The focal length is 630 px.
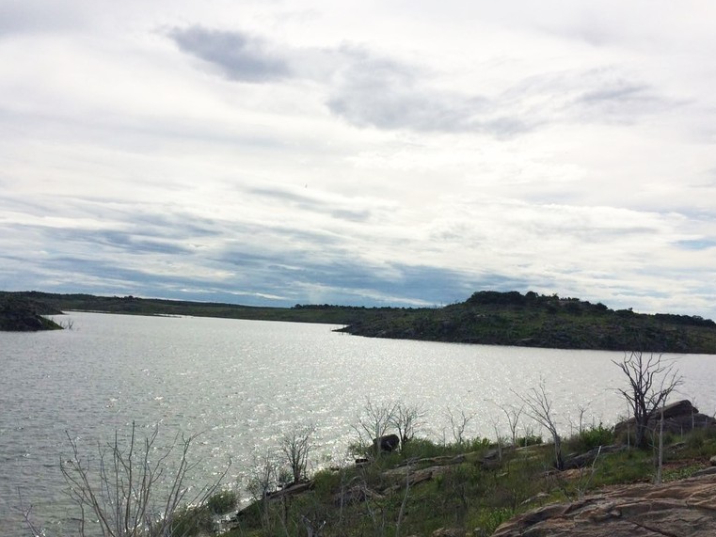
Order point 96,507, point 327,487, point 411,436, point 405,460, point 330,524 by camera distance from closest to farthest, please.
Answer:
1. point 96,507
2. point 330,524
3. point 327,487
4. point 405,460
5. point 411,436

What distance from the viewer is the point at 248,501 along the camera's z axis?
31.0 m

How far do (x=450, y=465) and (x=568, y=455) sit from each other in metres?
5.97

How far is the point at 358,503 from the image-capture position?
81.9 feet

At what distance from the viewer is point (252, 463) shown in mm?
35381

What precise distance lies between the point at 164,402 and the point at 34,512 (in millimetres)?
27362

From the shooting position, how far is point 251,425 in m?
44.7

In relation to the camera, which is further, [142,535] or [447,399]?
[447,399]

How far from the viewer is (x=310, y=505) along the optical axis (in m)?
23.4

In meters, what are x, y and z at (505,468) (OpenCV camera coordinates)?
(6.92, 9.46, 29.71)

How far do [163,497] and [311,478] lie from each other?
28.0 feet

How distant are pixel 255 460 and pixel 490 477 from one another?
14.3m

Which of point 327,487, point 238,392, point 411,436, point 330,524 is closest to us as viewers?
point 330,524

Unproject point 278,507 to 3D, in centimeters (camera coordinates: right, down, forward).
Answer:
(-341, 1021, 2636)

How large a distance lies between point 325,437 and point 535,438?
14.2 m

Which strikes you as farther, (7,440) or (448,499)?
(7,440)

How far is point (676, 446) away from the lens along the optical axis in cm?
2899

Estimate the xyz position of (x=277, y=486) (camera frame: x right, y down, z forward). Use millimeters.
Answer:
(-4201, 11344, 32113)

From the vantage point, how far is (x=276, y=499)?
2835cm

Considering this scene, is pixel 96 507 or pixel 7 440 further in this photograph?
pixel 7 440

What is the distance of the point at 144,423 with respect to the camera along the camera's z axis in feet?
136

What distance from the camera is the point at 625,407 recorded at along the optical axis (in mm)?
61082

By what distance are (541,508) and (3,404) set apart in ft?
144
